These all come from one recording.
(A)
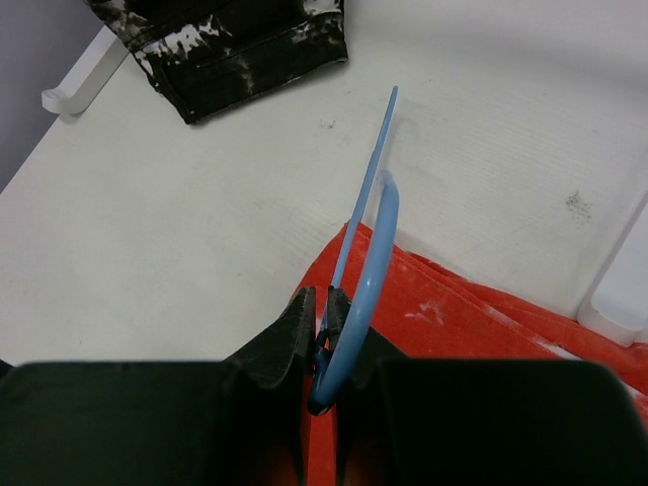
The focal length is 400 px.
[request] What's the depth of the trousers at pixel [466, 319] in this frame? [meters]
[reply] about 0.226 m
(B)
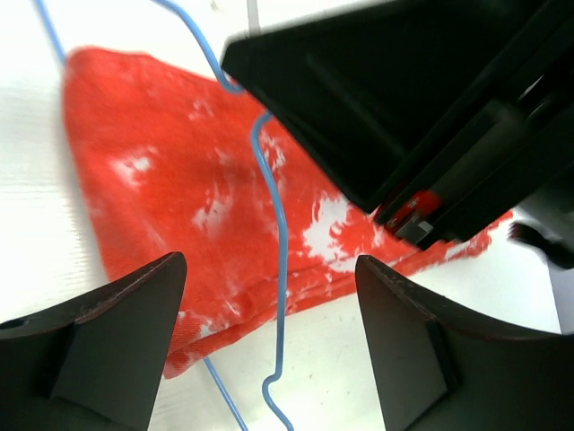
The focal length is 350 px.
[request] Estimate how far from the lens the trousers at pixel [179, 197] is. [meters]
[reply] about 0.224 m
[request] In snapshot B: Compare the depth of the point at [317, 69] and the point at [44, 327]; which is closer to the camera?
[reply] the point at [44, 327]
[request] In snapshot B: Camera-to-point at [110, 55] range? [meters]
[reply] about 0.191 m
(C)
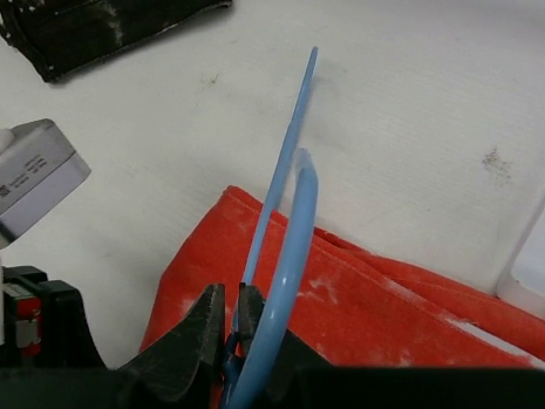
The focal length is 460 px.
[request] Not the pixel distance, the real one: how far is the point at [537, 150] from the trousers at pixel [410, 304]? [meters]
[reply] about 0.135 m
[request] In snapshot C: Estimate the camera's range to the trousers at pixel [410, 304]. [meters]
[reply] about 0.222 m
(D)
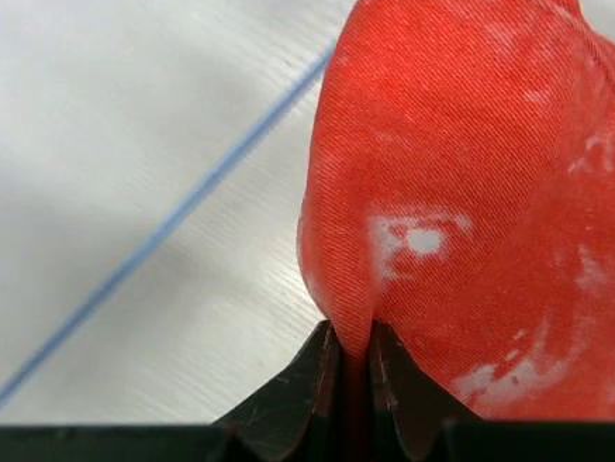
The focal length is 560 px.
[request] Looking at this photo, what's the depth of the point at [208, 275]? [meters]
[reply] about 0.255 m
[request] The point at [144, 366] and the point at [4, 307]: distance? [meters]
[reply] about 0.077 m
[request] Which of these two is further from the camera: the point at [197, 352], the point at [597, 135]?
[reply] the point at [197, 352]
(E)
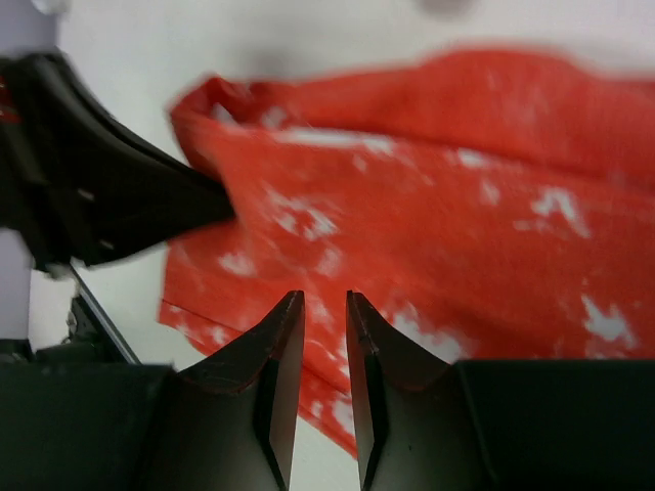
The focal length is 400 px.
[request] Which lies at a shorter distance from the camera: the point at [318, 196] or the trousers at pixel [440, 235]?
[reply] the trousers at pixel [440, 235]
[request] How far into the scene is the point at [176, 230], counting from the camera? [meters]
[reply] about 0.238 m
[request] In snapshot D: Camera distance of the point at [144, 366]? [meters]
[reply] about 0.267 m
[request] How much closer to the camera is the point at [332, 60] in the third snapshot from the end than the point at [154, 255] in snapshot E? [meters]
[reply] 0.070 m
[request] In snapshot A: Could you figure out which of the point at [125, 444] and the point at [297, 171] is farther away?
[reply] the point at [297, 171]
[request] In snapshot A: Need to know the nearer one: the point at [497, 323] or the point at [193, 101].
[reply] the point at [497, 323]
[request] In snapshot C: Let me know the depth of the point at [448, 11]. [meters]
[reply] about 0.327 m
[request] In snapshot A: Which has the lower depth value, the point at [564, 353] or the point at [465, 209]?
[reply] the point at [564, 353]
